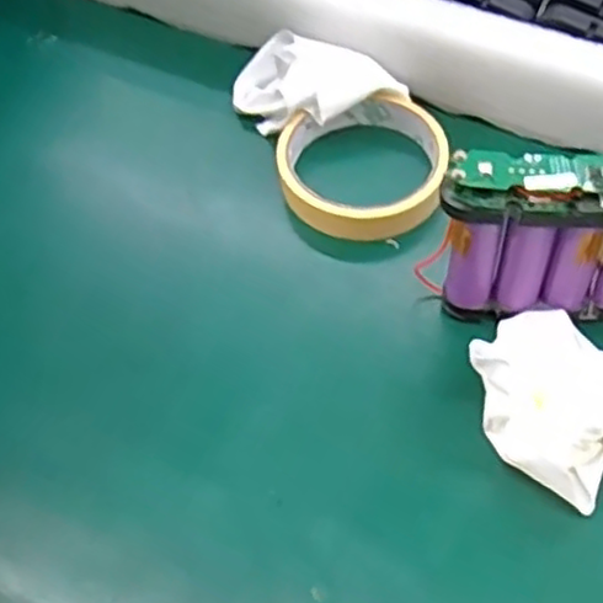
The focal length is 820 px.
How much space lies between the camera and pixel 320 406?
37.3 cm

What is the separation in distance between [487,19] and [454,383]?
19.9 centimetres

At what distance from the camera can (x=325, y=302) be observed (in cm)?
40.6

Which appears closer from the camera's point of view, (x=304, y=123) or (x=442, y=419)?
(x=442, y=419)

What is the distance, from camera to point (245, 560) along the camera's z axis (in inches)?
13.07

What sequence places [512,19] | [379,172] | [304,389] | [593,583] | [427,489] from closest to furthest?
[593,583] < [427,489] < [304,389] < [512,19] < [379,172]

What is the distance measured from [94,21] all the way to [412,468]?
356mm

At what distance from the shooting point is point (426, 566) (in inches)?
12.71

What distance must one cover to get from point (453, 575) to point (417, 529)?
0.023 meters

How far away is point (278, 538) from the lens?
33.7 centimetres

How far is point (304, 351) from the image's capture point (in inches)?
15.43

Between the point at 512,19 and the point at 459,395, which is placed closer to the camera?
the point at 459,395

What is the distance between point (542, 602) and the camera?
1.011 ft

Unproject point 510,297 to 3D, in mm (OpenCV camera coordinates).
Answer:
(95, -2, 369)

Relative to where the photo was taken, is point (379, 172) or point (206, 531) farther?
point (379, 172)

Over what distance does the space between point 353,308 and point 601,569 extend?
16.2 cm

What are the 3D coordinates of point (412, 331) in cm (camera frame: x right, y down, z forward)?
(5.3, 1.4, 38.9)

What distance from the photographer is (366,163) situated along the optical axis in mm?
468

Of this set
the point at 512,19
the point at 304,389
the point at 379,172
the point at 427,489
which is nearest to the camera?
the point at 427,489

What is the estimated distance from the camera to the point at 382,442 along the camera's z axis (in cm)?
35.8

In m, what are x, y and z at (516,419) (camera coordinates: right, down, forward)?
(0.089, 0.049, 0.335)

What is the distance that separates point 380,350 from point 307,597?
4.63 inches

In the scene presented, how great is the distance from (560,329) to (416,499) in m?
0.096
